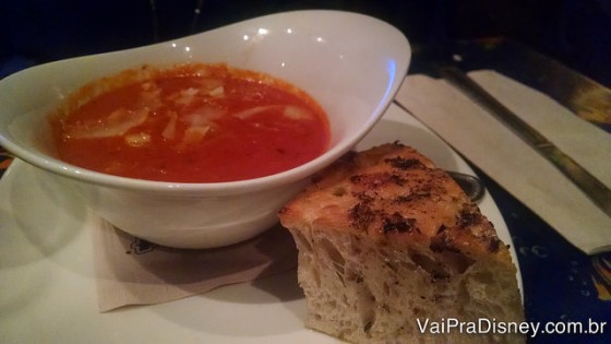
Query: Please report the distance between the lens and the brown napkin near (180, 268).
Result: ~12.1 in
